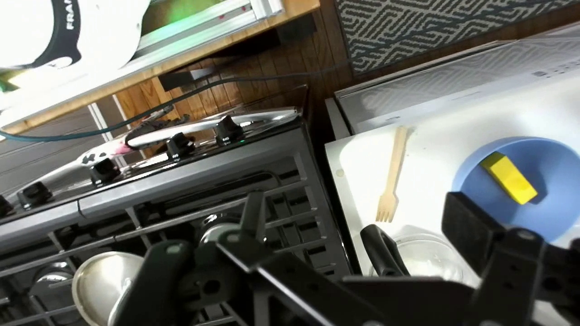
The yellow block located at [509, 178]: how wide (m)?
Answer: 0.031 meters
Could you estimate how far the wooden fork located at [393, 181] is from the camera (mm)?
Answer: 516 millimeters
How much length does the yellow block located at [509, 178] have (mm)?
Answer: 88 millimeters
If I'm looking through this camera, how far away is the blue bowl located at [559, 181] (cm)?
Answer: 45.8 centimeters
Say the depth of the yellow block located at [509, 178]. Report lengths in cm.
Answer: 47.3 centimeters
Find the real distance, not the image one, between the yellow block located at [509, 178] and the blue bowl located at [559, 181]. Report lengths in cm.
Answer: 6.1 centimeters
